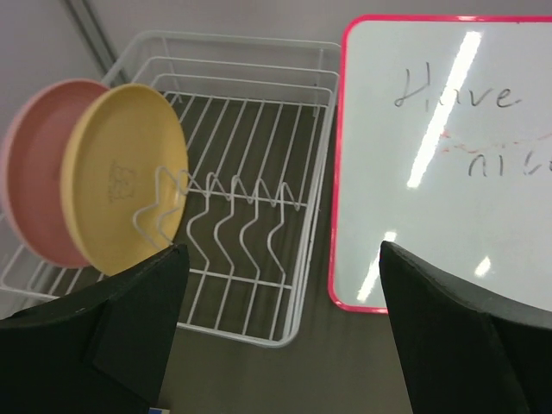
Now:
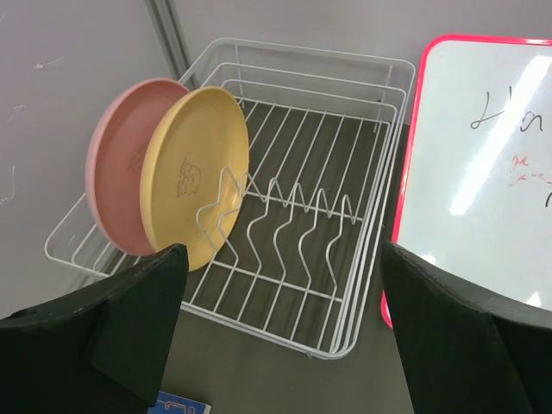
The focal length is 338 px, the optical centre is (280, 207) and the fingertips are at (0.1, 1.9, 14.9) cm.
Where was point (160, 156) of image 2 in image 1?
[81, 161]
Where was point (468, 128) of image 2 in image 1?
[393, 107]
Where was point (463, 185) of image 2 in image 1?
[394, 162]
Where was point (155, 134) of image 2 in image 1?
[71, 139]
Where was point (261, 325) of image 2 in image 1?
[213, 324]
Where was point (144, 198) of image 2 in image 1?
[66, 207]
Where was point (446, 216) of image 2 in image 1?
[381, 194]
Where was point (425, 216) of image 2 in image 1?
[361, 195]
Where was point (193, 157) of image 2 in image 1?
[123, 159]
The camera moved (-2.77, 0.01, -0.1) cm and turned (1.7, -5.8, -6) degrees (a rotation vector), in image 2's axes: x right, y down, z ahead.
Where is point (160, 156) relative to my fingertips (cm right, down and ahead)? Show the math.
In image 1: (81, 161)
Lens distortion: small
Without the rotation = (81, 161) rotated by (-1.7, 5.8, 6) degrees = (130, 156)
Parallax in x = 130 - 160 = -30 px
Pixels from centre = 130 - 280 = -150 px
Depth = (focal length * move right - pixels from centre * move ahead) / parallax = (338 * (-2.77) - (-150) * (-0.1)) / (-30) = (-936.26 - 15) / (-30) = -951.26 / (-30) = 31.7 cm
Right of the camera = (x - centre x) * depth / focal length = (160 - 280) * 31.7 / 338 = -11.3 cm
Down from the camera = (y - centre y) * depth / focal length = (156 - 207) * 31.7 / 338 = -4.8 cm
Offset = (right, down, depth) - fingertips = (-11.3, -4.8, 31.7) - (0.1, 1.9, 14.9) = (-11.4, -6.7, 16.8) cm
Would the fingertips close on that exact spot? no
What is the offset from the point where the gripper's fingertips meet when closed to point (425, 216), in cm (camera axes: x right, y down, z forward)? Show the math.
In image 1: (361, 195)
Lens distortion: small
Without the rotation = (361, 195) rotated by (-1.7, 5.8, 6) degrees = (398, 215)
Parallax in x = 398 - 425 = -27 px
Pixels from centre = 398 - 280 = 118 px
Depth = (focal length * move right - pixels from centre * move ahead) / parallax = (338 * (-2.77) - 118 * (-0.1)) / (-27) = (-936.26 - (-11.8)) / (-27) = -924.46 / (-27) = 34.2 cm
Right of the camera = (x - centre x) * depth / focal length = (425 - 280) * 34.2 / 338 = 14.7 cm
Down from the camera = (y - centre y) * depth / focal length = (216 - 207) * 34.2 / 338 = 0.9 cm
Offset = (right, down, depth) - fingertips = (14.7, 0.9, 34.2) - (0.1, 1.9, 14.9) = (14.6, -1.0, 19.3) cm
Would the fingertips close on that exact spot? no
